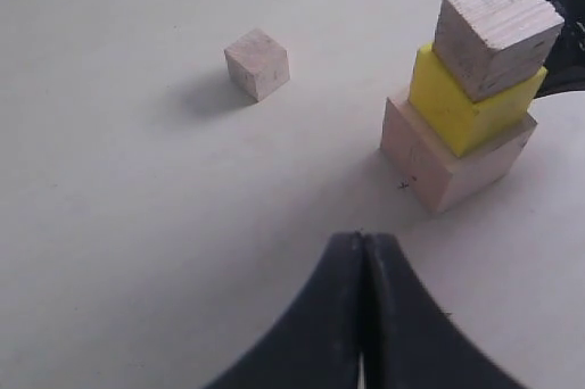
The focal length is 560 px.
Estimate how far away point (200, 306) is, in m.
0.407
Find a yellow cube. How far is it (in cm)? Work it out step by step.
Location: (463, 123)
Endpoints: (410, 92), (522, 116)
Span in pixels = sqrt((522 - 410)^2 + (116 - 92)^2) = 115 px
True span ≈ 8.0 cm
Depth = focal length * true span / span in pixels = 560 * 8.0 / 115 = 39.0 cm
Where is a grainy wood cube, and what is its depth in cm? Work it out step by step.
Location: (256, 59)
Endpoints: (240, 39), (276, 88)
Span in pixels = sqrt((276 - 240)^2 + (88 - 39)^2) = 61 px
True span ≈ 5.2 cm
Depth = focal length * true span / span in pixels = 560 * 5.2 / 61 = 47.7 cm
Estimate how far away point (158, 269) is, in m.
0.420
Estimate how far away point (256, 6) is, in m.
0.562
